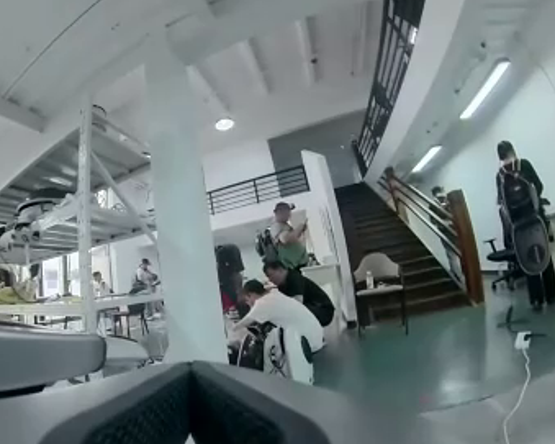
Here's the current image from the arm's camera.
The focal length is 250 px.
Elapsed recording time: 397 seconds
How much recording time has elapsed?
The elapsed recording time is 397 seconds.
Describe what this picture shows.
A tilted, wide-angle view of an indoor workspace with a green floor, metal shelves, a staircase and several people, two of them crouching near the middle.
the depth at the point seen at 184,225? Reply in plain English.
It's 3.6 ft away.
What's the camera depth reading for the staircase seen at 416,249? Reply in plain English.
Looks like 11.2 ft.
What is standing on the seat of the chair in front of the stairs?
A bottle
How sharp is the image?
Somewhat blurry and grainy
